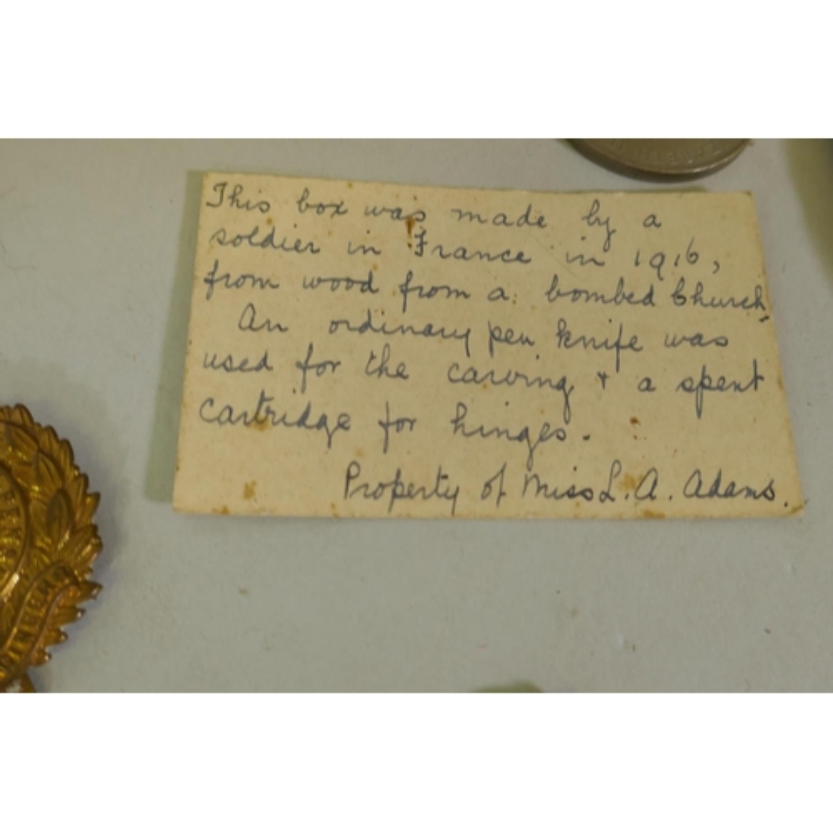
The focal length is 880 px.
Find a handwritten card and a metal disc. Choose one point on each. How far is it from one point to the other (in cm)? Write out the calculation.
Handwritten card: pixel (478, 354), depth ≈ 13.8 cm
Metal disc: pixel (662, 155), depth ≈ 14.7 cm
Difference in the image plane ≈ 4.6 cm
Depth difference = 14.7 - 13.8 = 0.9 cm
Total distance = √(difference in the image plane² + depth difference²) = √(4.6² + 0.9²) = 4.7 cm
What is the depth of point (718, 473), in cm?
13.5
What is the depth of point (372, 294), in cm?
14.0
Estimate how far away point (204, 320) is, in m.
0.138
